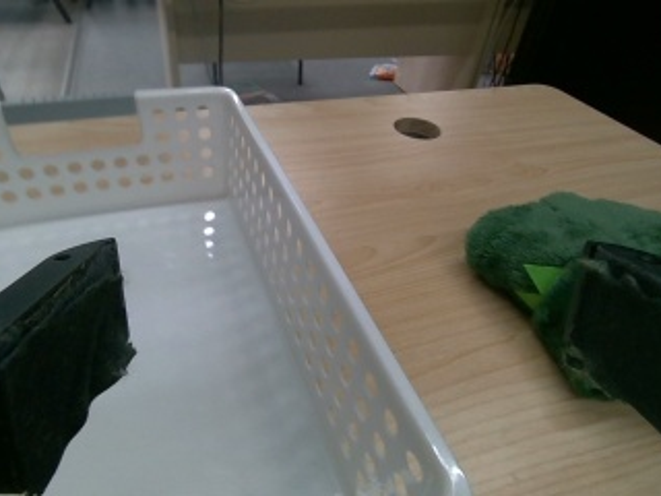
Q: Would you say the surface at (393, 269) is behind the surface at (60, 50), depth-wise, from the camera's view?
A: No.
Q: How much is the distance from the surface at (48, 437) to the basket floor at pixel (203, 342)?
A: About 18.5 cm.
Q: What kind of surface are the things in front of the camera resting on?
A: They are resting on a light wood-grain tabletop.
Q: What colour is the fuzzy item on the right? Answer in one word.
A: Green
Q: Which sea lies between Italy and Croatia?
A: The Adriatic Sea
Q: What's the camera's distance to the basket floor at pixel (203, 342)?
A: About 24.3 cm.
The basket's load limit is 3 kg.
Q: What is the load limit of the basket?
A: The basket's load limit is 3 kg.
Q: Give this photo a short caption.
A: Robot gripper above a desk
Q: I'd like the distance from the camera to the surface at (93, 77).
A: About 206.2 cm.
